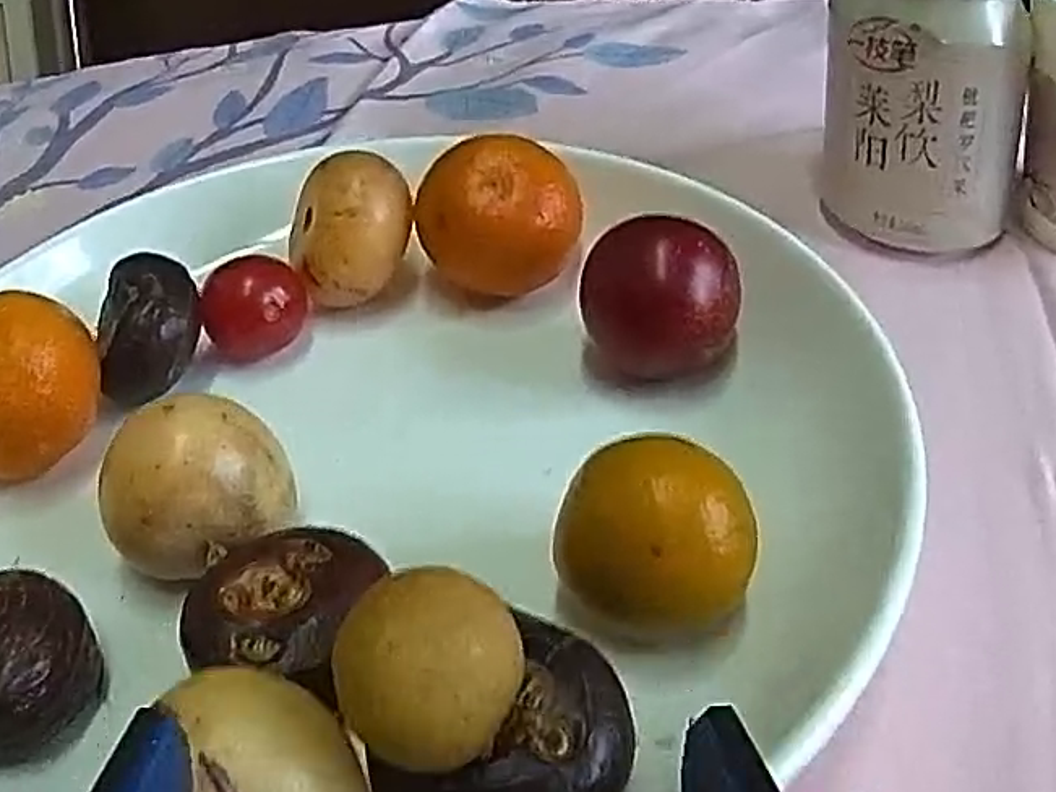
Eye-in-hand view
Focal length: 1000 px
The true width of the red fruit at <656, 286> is 0.04 m.
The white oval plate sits 0.25 m from the camera.
